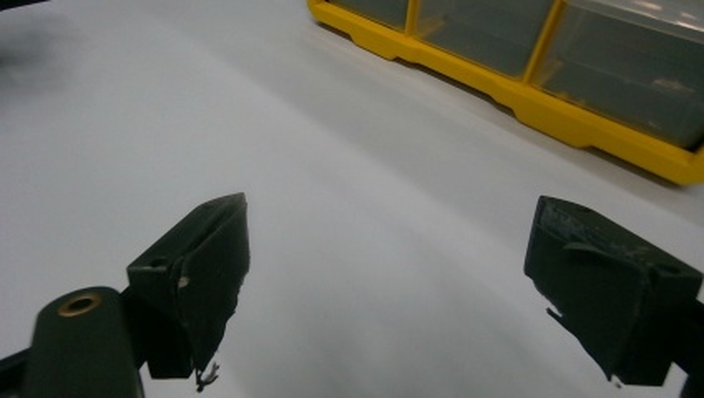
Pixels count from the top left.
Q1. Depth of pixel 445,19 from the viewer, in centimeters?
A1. Pixel 445,19 sits about 31.1 cm away.

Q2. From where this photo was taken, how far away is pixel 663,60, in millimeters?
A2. It's roughly 224 mm from the lens.

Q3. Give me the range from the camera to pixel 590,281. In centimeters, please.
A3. I'd say 7.5 cm.

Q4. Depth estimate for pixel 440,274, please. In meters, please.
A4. Roughly 0.207 m.

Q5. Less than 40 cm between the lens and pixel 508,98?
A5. Yes.

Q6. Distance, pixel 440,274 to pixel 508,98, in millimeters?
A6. Approximately 176 mm.

